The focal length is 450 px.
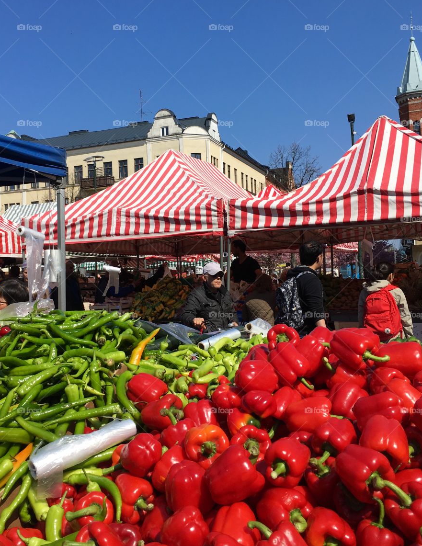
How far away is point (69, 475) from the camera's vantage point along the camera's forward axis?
2367 millimetres

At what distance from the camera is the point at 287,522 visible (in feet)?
5.46

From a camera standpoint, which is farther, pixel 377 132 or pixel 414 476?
pixel 377 132

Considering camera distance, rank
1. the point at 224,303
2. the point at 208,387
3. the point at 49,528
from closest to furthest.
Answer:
the point at 49,528 < the point at 208,387 < the point at 224,303

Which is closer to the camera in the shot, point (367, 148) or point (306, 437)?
point (306, 437)

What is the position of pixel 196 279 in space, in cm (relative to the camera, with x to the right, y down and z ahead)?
(-37, 16, 1112)

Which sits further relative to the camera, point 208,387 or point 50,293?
point 50,293

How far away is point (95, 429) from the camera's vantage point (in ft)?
9.36

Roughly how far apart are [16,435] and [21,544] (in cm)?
68

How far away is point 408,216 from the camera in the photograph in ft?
20.8

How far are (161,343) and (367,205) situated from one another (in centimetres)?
413

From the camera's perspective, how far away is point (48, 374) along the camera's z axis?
306cm

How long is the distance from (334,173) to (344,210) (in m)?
0.99

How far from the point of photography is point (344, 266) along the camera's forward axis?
41.2 m

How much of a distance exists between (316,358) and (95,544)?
1.44 metres

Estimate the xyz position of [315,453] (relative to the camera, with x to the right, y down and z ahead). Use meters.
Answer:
(0.46, 0.80, 2.00)

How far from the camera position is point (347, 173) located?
718 cm

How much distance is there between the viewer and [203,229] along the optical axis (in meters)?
7.70

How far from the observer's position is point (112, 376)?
3195 mm

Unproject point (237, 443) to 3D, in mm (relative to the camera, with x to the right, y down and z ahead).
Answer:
(125, 797, 2101)

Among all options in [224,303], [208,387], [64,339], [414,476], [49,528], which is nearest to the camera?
[414,476]

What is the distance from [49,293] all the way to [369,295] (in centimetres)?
446

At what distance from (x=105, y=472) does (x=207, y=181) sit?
864cm
